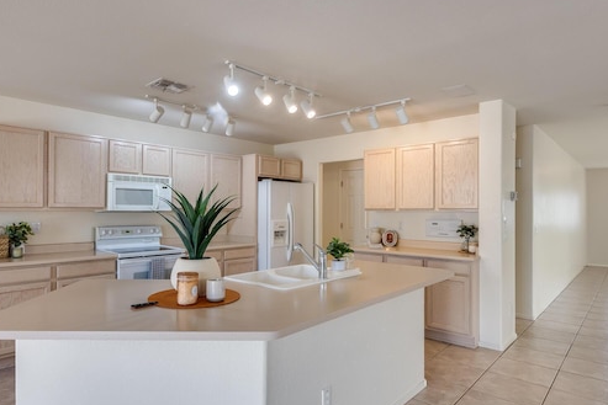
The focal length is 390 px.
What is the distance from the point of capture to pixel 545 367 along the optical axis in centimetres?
336

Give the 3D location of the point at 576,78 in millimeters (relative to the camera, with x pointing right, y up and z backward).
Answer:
(2060, 945, -3108)

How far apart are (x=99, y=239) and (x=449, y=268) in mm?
3609

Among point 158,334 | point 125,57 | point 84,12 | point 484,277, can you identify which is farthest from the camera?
point 484,277

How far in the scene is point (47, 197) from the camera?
3.44 metres

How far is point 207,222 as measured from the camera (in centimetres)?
189

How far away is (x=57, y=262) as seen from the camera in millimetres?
3215

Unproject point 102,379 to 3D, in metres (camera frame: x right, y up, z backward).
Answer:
(-0.84, -0.74, -1.53)

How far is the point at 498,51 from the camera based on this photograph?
8.47 feet

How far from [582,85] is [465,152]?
3.48ft

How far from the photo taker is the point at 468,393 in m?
2.85

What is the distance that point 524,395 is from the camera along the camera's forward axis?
2.84m

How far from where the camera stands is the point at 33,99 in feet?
11.4

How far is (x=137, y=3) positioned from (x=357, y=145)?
357 cm

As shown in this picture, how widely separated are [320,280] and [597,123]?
14.1 ft

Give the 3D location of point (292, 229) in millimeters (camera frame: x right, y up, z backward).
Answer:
(-164, -369, -5195)

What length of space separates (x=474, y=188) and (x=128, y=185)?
355cm

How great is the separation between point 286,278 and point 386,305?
0.67 metres

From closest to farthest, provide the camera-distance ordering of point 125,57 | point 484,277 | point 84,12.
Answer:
point 84,12
point 125,57
point 484,277

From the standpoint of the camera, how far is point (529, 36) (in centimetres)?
237

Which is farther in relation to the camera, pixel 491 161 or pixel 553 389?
pixel 491 161

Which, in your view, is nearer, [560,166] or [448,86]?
[448,86]

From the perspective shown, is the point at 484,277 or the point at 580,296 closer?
the point at 484,277
